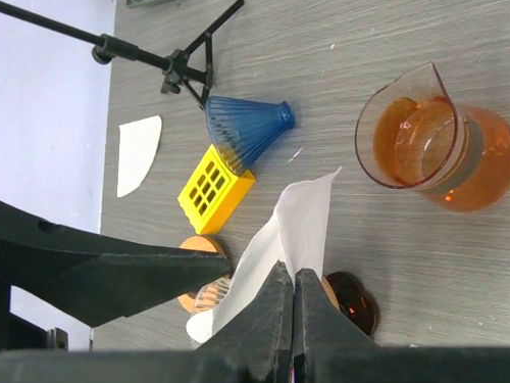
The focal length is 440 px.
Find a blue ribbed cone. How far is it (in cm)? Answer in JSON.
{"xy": [247, 125], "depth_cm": 48.4}
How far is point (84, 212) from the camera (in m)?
0.808
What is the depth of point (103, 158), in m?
0.768
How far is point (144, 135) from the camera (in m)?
0.687
